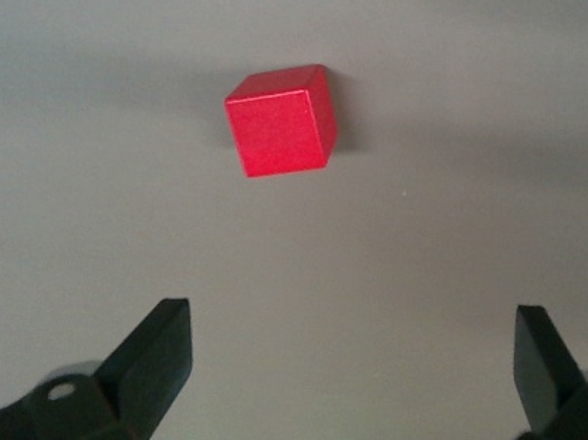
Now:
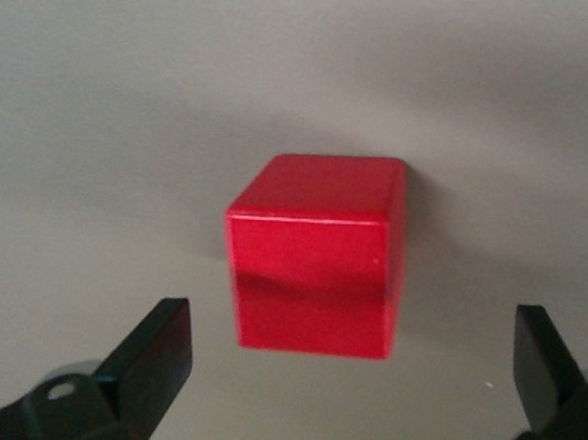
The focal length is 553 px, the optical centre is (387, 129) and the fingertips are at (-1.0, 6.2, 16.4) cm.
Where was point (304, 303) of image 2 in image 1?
[274, 141]
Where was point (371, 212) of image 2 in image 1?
[303, 86]
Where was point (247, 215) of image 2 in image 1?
[236, 100]
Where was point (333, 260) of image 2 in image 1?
[286, 114]
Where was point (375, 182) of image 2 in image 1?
[305, 75]
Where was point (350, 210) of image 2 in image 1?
[292, 87]
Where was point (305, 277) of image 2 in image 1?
[272, 126]
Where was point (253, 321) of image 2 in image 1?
[250, 158]
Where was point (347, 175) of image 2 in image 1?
[290, 75]
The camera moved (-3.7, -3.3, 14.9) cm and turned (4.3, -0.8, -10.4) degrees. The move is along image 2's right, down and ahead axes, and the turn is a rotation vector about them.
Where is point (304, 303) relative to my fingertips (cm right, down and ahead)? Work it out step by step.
Match in image 1: (274, 141)
Lens distortion: small
Corrected for the turn = (274, 141) rotated by (-4.3, 0.8, 10.4) degrees = (278, 162)
Parallax in y = 162 - 303 = -141 px
Pixels from centre = 162 - 129 = 33 px
Depth = (focal length * move down - pixels from centre * move ahead) / parallax = (553 * (-3.3) - 33 * 14.9) / (-141) = (-1824.9 - 491.7) / (-141) = -2316.6 / (-141) = 16.4 cm
Right of the camera = (x - centre x) * depth / focal length = (304 - 387) * 16.4 / 553 = -2.5 cm
Down from the camera = (y - centre y) * depth / focal length = (303 - 129) * 16.4 / 553 = 5.2 cm
From the fingertips = (right, down, depth) - fingertips = (-2.5, 5.2, 16.4) - (-1.0, 6.2, 16.4) = (-1.5, -1.0, 0.0) cm
Between the fingers? maybe
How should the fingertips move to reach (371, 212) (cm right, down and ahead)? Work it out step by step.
Match in image 1: (303, 86)
Lens distortion: small
Corrected for the turn = (303, 86) rotated by (-4.3, 0.8, 10.4) degrees = (317, 114)
Parallax in y = 114 - 212 = -98 px
Pixels from centre = 114 - 129 = -15 px
Depth = (focal length * move down - pixels from centre * move ahead) / parallax = (553 * (-3.3) - (-15) * 14.9) / (-98) = (-1824.9 - (-223.5)) / (-98) = -1601.4 / (-98) = 16.3 cm
Right of the camera = (x - centre x) * depth / focal length = (371 - 387) * 16.3 / 553 = -0.5 cm
Down from the camera = (y - centre y) * depth / focal length = (212 - 129) * 16.3 / 553 = 2.4 cm
From the fingertips = (right, down, depth) - fingertips = (-0.5, 2.4, 16.3) - (-1.0, 6.2, 16.4) = (0.5, -3.8, -0.1) cm
Between the fingers? no
